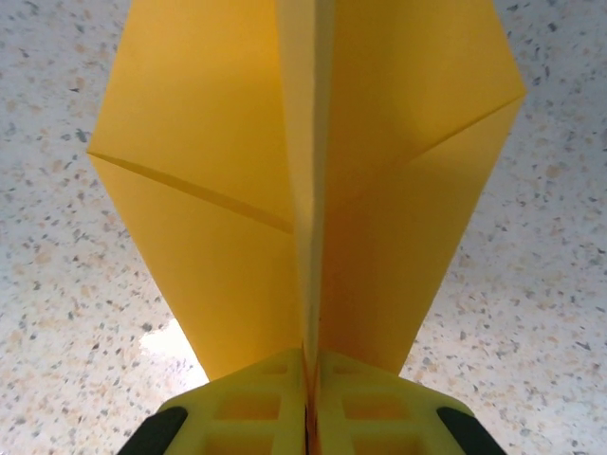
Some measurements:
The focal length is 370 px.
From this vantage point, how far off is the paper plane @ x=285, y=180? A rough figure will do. 0.09 metres
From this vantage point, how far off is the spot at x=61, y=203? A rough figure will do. 0.14 metres
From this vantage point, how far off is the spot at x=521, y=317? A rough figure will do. 0.13 metres
